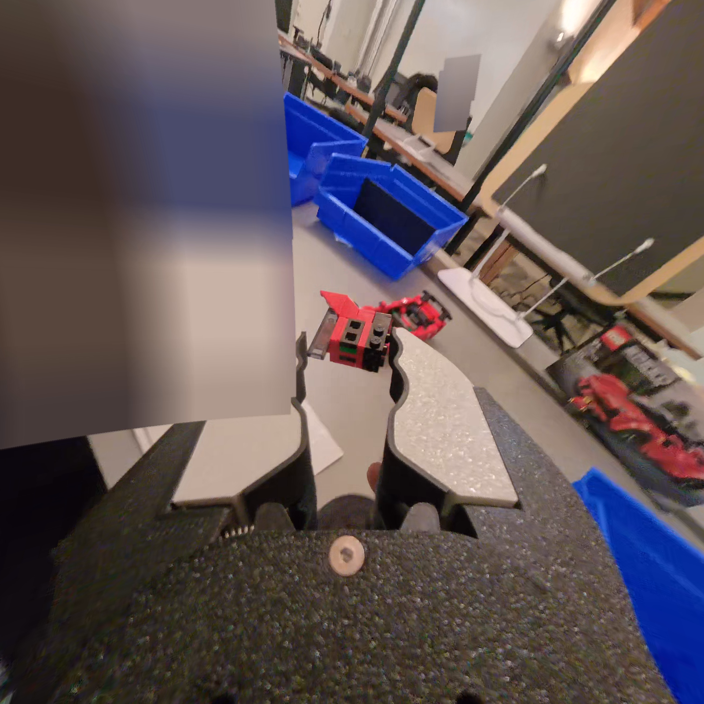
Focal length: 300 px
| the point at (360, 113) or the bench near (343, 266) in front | the bench near (343, 266) |
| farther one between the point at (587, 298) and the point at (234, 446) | the point at (587, 298) |
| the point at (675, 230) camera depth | 0.44 m |
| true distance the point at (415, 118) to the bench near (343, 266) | 2.01 m |
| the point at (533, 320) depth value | 2.86 m |
